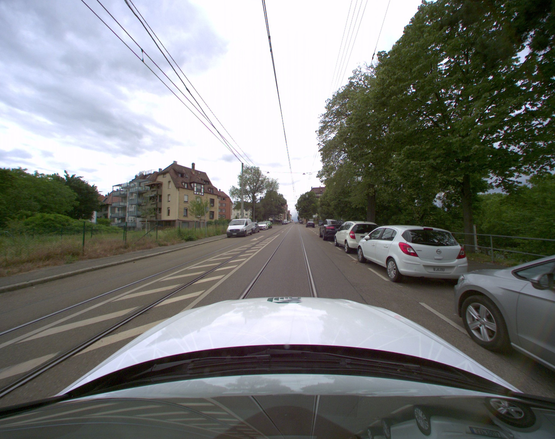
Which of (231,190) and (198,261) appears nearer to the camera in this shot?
(198,261)

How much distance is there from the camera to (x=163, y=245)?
43.4 ft

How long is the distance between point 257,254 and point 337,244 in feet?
18.5

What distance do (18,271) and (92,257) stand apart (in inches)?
92.8

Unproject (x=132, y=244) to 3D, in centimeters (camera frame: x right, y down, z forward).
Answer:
(-817, 145, 1140)

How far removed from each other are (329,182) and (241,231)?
31.2ft

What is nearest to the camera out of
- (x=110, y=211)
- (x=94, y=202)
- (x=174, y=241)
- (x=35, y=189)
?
(x=174, y=241)

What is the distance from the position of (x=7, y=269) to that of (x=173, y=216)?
42.2 metres

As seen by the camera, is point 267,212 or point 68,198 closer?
point 68,198

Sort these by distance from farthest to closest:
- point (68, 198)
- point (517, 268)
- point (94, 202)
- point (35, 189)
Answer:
point (94, 202) > point (68, 198) > point (35, 189) > point (517, 268)

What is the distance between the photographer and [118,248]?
9985mm

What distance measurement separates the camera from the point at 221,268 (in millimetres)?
6779

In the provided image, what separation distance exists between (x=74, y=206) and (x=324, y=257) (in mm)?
73412

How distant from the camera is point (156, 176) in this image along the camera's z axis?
49.7 m

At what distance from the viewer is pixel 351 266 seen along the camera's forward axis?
23.1 feet

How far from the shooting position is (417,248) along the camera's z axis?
16.6 feet

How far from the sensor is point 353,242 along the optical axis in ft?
32.5

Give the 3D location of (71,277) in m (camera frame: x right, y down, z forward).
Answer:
(-6.34, 1.75, 6.26)

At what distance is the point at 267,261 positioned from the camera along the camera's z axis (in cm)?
770

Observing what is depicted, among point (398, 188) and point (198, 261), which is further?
point (398, 188)

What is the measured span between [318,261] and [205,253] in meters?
5.36

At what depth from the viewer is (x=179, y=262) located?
7766mm

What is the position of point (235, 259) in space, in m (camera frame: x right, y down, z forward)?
(-1.83, 1.61, 8.35)
